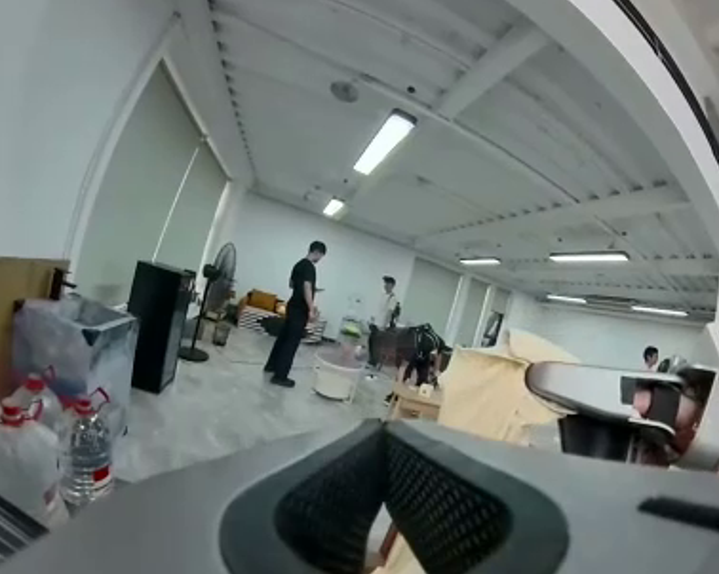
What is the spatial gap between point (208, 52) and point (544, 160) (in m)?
3.02

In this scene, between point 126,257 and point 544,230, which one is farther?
point 544,230

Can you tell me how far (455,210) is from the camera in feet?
13.29

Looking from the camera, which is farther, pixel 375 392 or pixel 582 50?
pixel 375 392

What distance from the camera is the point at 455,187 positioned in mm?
3309

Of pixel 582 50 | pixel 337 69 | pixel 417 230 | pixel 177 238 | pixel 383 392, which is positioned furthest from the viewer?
pixel 417 230

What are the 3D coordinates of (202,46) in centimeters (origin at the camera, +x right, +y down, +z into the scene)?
(-123.5, -183.6, 167.8)

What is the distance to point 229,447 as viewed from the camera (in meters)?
1.78

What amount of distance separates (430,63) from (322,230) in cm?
394.4

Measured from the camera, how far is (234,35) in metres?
1.65

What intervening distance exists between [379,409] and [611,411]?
11.162 feet

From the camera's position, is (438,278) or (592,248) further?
(438,278)

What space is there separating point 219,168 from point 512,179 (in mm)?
3954

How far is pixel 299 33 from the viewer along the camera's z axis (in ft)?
5.15

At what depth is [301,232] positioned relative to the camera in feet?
17.30

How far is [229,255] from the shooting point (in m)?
3.23

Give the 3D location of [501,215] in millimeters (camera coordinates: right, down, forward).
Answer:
(1986, -1009, 3702)

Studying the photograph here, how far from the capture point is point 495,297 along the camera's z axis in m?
5.29

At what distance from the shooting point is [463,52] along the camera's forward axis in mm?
1395

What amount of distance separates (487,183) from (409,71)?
169.9 centimetres

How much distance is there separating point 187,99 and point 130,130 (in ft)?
2.46

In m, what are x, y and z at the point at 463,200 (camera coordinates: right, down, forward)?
(1.388, -1.172, 3.630)

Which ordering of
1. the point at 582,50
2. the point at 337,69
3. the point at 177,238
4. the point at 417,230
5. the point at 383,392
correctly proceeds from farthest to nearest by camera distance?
the point at 417,230
the point at 383,392
the point at 177,238
the point at 337,69
the point at 582,50
